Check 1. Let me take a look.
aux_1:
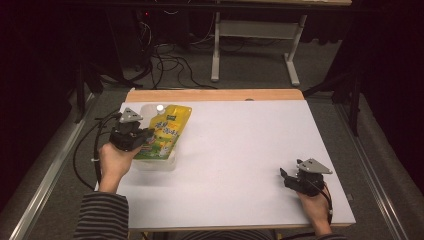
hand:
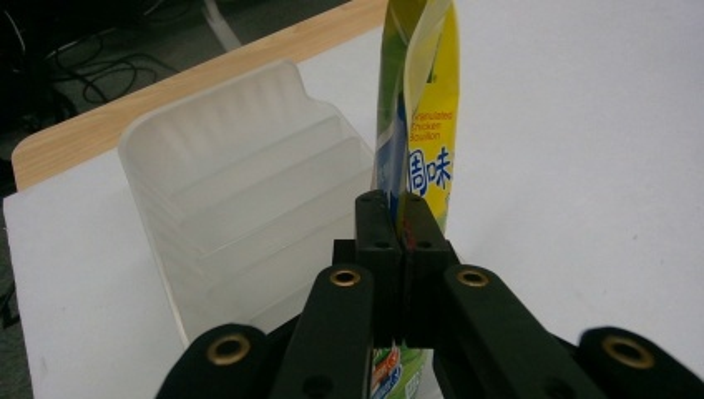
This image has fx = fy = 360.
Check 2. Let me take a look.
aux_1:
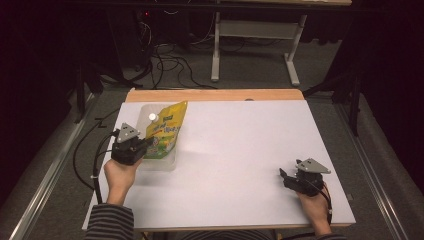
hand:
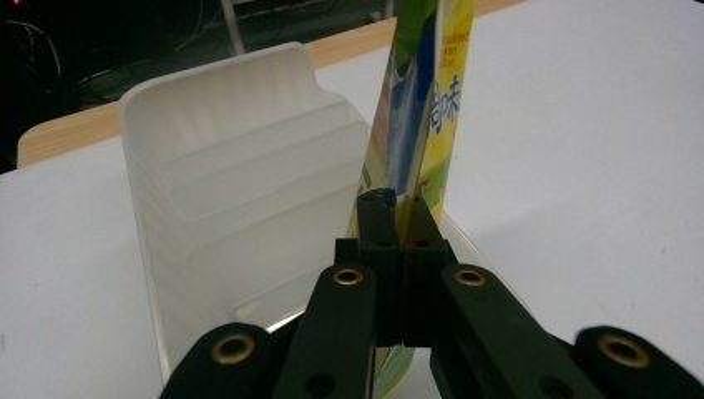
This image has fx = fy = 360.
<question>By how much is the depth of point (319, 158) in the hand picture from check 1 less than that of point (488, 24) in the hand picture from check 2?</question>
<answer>0.145 m</answer>
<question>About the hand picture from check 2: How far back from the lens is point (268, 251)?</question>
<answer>0.240 m</answer>
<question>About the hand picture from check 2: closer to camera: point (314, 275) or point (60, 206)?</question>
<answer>point (314, 275)</answer>
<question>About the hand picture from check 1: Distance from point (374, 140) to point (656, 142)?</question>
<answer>0.244 m</answer>
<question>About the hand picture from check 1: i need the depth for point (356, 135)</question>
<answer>0.318 m</answer>
